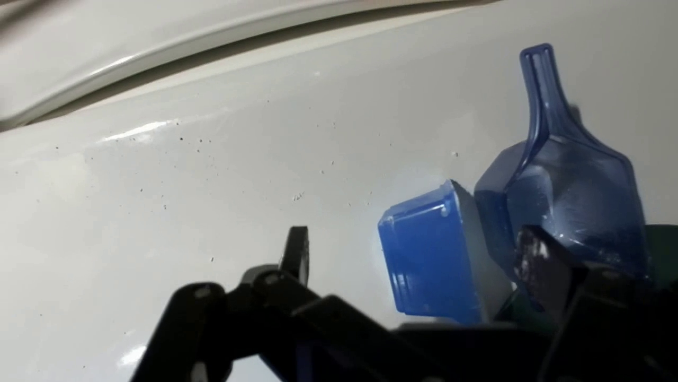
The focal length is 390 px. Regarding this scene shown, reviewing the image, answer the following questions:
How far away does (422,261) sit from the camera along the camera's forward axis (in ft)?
0.693

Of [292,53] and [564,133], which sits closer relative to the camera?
[564,133]

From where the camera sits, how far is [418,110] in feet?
0.846

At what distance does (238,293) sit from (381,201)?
0.158m

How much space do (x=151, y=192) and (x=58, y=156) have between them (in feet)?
0.218

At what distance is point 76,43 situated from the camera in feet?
0.949

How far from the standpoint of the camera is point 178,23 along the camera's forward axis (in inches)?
10.92

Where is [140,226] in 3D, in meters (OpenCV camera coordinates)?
(-0.137, 0.022, 0.264)

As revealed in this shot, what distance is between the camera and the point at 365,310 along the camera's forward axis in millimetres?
268

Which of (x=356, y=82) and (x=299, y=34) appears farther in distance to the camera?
(x=299, y=34)

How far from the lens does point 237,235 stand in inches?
10.42

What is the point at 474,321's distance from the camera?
204 mm

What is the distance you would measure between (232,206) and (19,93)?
6.91 inches

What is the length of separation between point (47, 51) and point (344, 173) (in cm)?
24.3

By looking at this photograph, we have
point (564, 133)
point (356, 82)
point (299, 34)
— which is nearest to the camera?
point (564, 133)

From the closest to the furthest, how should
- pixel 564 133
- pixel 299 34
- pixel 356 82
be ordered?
pixel 564 133 < pixel 356 82 < pixel 299 34

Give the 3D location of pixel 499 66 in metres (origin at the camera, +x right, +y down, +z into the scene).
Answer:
(0.103, -0.084, 0.256)

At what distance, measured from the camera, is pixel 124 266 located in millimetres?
266

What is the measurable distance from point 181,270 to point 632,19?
0.342 metres

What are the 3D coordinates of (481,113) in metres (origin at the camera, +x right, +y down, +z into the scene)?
(0.092, -0.053, 0.257)

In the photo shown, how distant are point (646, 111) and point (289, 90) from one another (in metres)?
0.235

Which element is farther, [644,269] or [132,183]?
[132,183]

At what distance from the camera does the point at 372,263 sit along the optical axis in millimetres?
265
